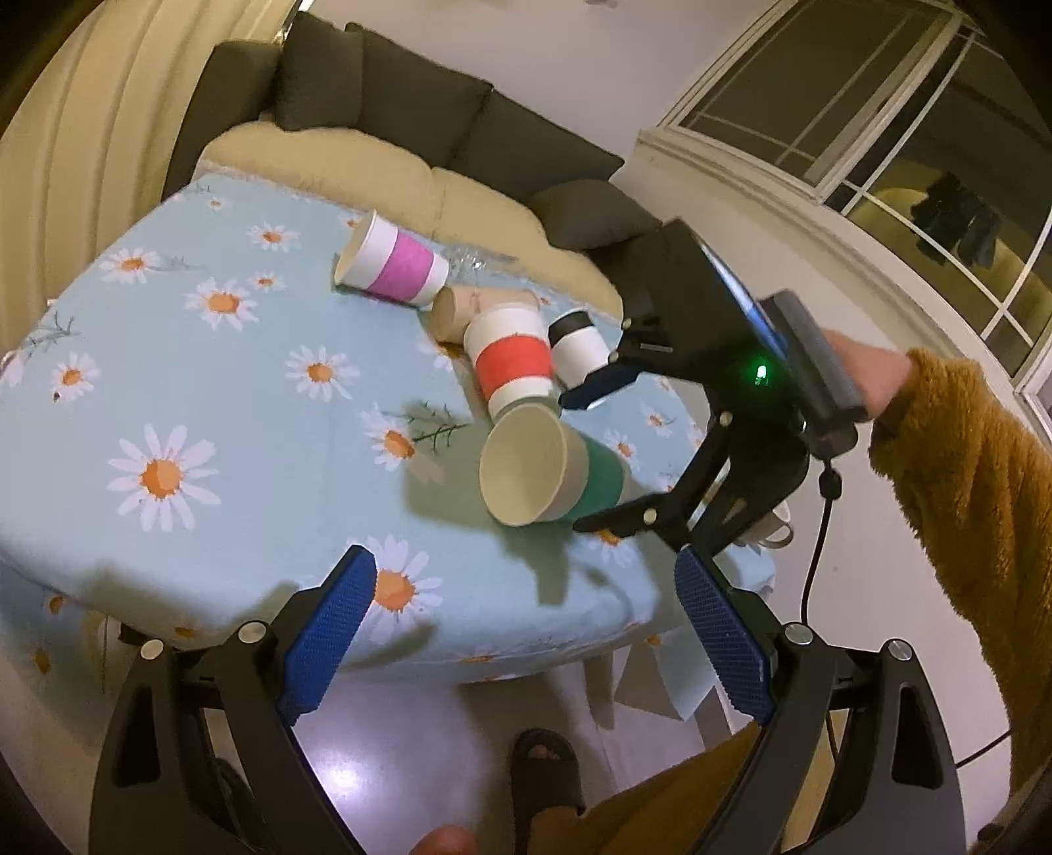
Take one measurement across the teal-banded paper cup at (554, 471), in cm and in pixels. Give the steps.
Physical size ≈ 6.6 cm
Edges: (518, 526), (580, 433)
Apparent size = sqrt((580 - 518)^2 + (526 - 433)^2) = 112 px
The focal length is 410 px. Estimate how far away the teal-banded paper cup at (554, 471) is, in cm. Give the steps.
Distance = focal length * physical size / apparent size = 410 * 6.6 / 112 = 24.2 cm
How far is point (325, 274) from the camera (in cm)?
32.3
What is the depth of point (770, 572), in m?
0.45
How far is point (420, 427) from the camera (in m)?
0.27
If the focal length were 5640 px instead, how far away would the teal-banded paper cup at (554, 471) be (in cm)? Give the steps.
Distance = focal length * physical size / apparent size = 5640 * 6.6 / 112 = 332.4 cm
